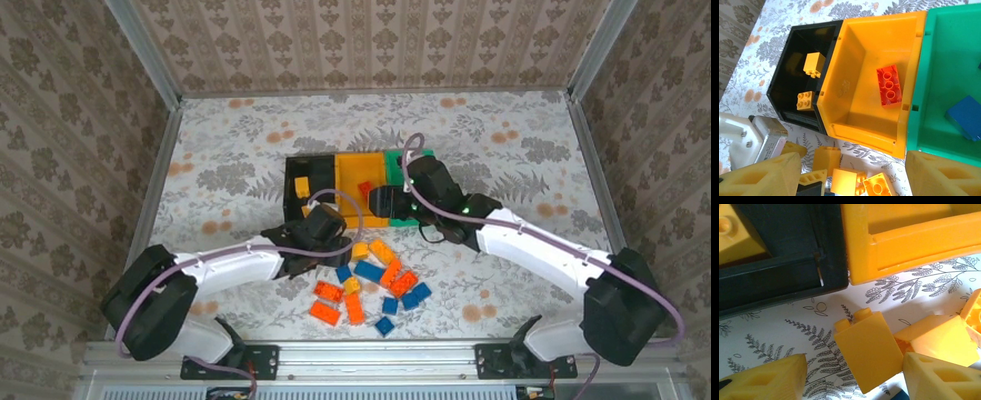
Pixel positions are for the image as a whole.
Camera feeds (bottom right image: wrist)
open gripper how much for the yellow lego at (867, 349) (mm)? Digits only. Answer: 31
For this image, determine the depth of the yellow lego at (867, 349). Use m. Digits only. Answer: 0.093
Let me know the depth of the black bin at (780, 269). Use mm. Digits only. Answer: 78
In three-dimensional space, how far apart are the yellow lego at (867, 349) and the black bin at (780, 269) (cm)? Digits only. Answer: 6.4
